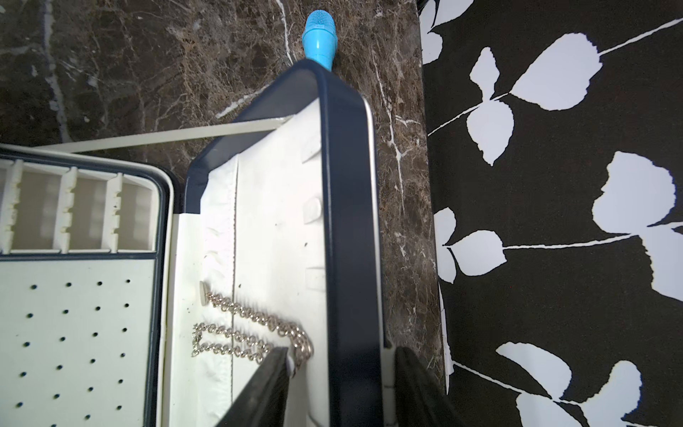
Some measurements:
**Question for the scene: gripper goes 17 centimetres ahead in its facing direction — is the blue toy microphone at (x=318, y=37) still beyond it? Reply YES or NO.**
YES

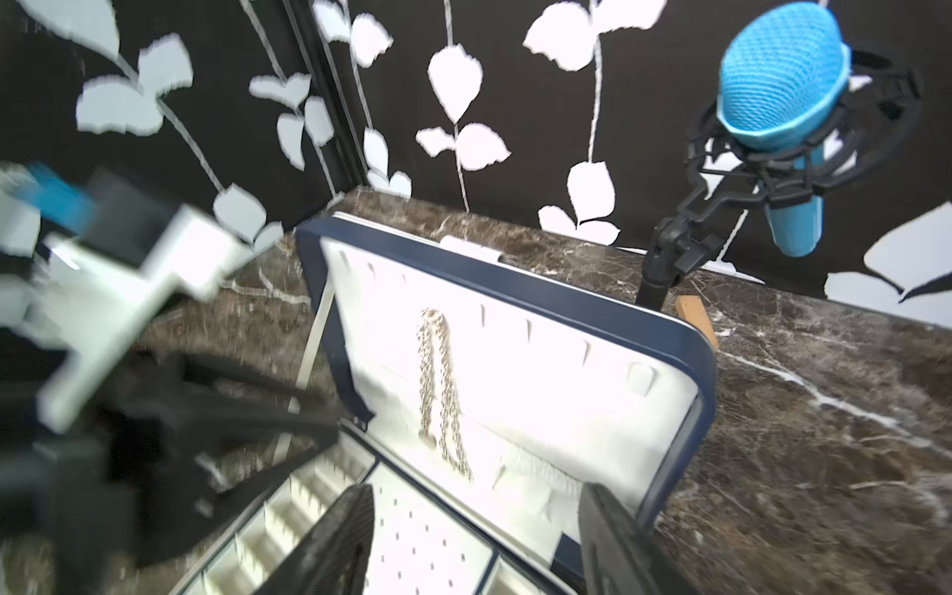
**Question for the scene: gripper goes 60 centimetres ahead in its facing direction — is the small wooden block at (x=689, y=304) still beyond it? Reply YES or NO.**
NO

